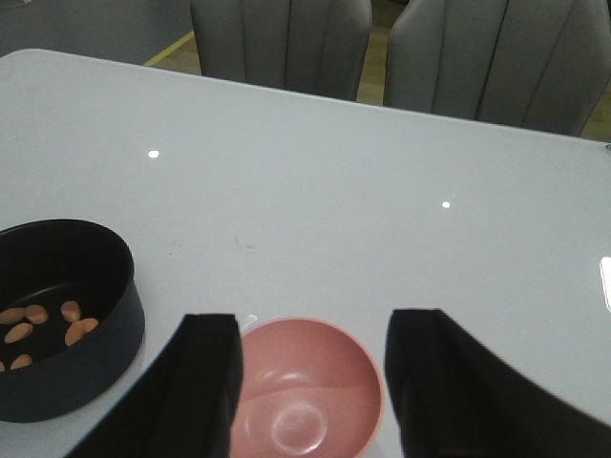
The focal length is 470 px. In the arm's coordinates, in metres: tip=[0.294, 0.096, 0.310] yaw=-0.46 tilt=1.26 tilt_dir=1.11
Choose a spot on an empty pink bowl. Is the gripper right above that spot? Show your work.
Empty pink bowl: at (310, 411)
Going straight down, the gripper lands: below the picture
Error right in the picture ≈ -0.006 m
Error up in the picture ≈ 0.138 m
Picture right, in the arm's axes = (cos(yaw), sin(yaw)) = (cos(-0.46), sin(-0.46)) = (0.896, -0.444)
Picture up, in the arm's axes = (-sin(yaw), cos(yaw)) = (0.444, 0.896)
Move = error right · picture right + error up · picture up = -0.006 · (0.896, -0.444) + 0.138 · (0.444, 0.896) = (0.056, 0.126) m
Target = tip + move = (0.294, 0.096) + (0.056, 0.126) = (0.350, 0.222) m
Distance to move = √(0.056² + 0.126²) = 0.138 m
Lined up (within 0.02 m)? 0.138 ≥ 0.02, so no
